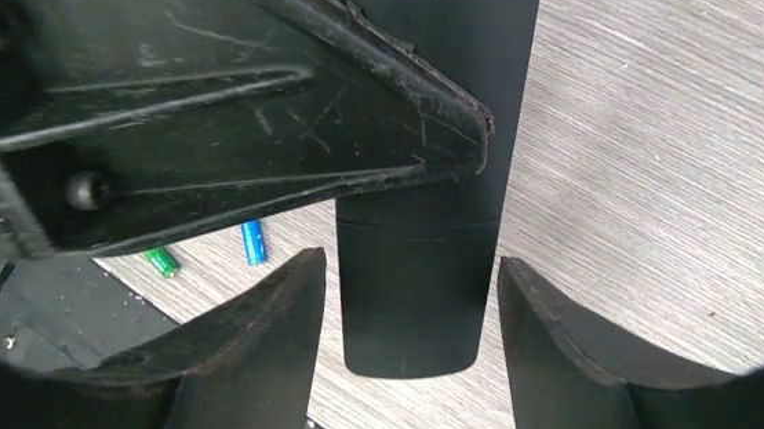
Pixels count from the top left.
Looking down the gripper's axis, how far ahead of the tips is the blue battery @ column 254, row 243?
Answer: Roughly 10.4 centimeters ahead of the tips.
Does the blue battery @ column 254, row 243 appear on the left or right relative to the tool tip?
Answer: Left for the blue battery @ column 254, row 243.
